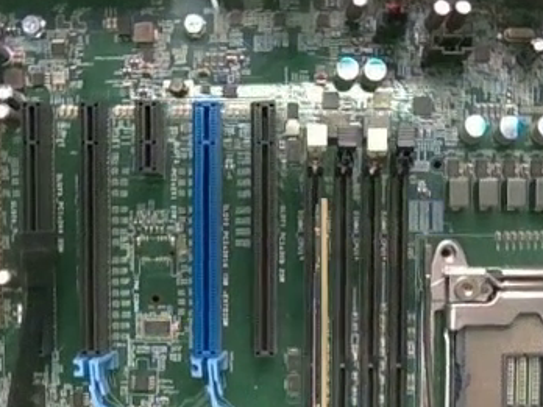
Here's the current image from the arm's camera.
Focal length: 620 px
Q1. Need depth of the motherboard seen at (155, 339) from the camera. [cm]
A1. 22.4 cm.

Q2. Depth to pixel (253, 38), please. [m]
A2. 0.232 m.

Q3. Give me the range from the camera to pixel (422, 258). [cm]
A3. 22.4 cm.

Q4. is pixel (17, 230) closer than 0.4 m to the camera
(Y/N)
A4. Y.

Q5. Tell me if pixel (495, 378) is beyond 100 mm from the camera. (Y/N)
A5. Y.

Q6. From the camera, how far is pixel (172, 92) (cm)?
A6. 22.9 cm.

